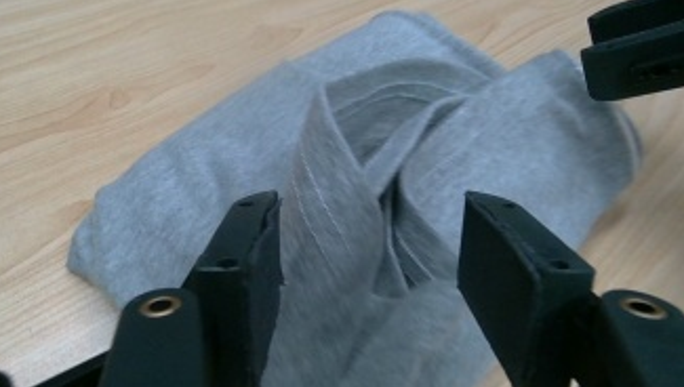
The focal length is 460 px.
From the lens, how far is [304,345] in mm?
133

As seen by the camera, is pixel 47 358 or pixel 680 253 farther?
pixel 680 253

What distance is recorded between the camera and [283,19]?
12.26 inches

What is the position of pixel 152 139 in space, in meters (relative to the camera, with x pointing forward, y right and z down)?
(0.235, -0.099, -0.028)

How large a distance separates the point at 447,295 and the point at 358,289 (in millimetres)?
28

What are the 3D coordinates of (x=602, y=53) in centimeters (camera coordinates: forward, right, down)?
(18.9, 10.6, -5.7)

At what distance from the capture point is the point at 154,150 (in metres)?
0.206

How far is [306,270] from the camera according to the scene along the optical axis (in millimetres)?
131

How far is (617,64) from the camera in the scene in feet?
0.619

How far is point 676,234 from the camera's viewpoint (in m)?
0.243

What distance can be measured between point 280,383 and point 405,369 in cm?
3.7

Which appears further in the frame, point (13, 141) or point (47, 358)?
point (13, 141)

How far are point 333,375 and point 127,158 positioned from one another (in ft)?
0.511

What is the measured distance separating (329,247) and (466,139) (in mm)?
83

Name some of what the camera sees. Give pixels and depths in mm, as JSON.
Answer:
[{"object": "garment", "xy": [344, 192], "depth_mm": 128}]

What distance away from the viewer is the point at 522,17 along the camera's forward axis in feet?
1.156

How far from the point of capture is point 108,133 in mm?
234

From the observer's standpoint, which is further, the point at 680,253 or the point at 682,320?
the point at 680,253
